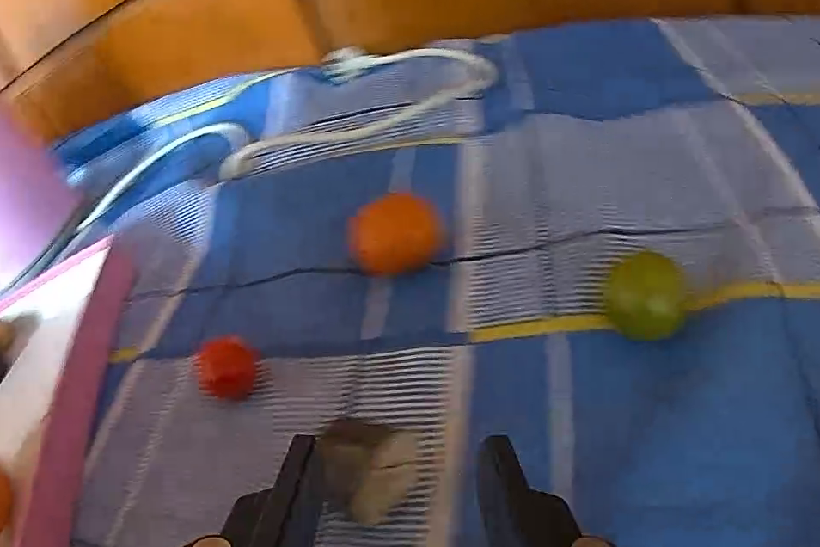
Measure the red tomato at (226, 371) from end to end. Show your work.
Physical size ≈ 2.7 cm
Endpoints: (226, 336), (226, 400)
Apparent size = 400 − 336 = 64 px
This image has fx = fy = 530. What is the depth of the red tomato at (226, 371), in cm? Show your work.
Depth = focal length × physical size ÷ apparent size = 530 × 2.7 ÷ 64 = 22.4 cm
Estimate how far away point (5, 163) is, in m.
0.35
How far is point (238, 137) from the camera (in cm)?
42.8
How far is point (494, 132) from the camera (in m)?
0.30
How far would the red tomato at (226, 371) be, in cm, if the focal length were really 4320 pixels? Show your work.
Depth = focal length × physical size ÷ apparent size = 4320 × 2.7 ÷ 64 = 182.2 cm
